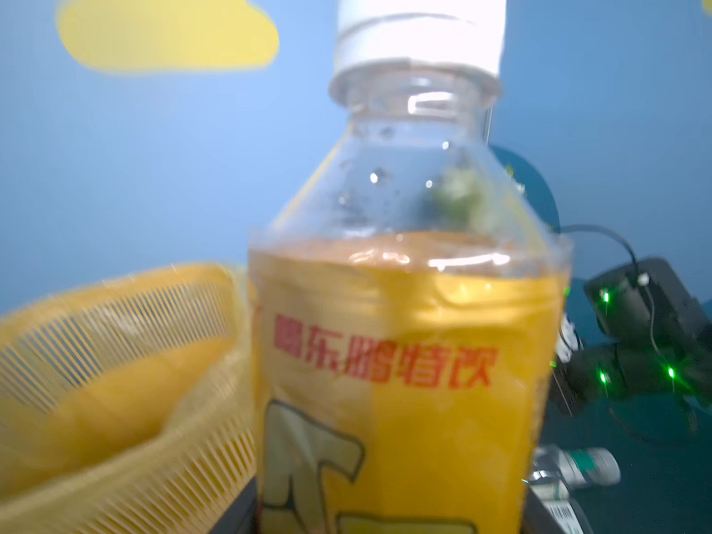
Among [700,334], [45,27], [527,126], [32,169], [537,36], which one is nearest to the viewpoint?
[700,334]

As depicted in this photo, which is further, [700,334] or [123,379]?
[123,379]

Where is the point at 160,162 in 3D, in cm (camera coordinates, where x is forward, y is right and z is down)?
(45.7, -27.2, -13.4)

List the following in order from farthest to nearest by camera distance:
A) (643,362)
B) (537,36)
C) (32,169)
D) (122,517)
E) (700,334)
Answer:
(537,36)
(32,169)
(643,362)
(700,334)
(122,517)

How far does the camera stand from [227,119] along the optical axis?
47.9 cm

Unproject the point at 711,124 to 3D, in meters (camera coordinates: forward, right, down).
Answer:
(0.522, 0.623, -0.233)

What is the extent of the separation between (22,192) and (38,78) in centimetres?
12.5

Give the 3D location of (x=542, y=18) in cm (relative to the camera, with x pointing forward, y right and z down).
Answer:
(56.5, 33.6, -41.3)

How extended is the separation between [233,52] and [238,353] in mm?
404

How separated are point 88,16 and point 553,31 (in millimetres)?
687

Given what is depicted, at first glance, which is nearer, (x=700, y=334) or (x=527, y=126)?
(x=700, y=334)

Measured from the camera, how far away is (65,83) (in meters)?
0.385

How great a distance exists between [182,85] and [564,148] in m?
0.684

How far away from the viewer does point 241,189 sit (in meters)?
0.527

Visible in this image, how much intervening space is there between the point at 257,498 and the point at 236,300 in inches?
11.60

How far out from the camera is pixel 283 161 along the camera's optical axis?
1.786 feet

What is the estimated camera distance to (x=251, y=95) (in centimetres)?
48.1

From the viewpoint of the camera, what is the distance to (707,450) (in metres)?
0.419

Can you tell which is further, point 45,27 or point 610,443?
point 610,443

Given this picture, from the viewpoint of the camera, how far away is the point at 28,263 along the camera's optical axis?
1.407ft

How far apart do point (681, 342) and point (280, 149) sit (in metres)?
0.559

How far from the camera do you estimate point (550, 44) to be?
57.2 centimetres

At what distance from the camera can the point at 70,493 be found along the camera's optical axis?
7.17 inches
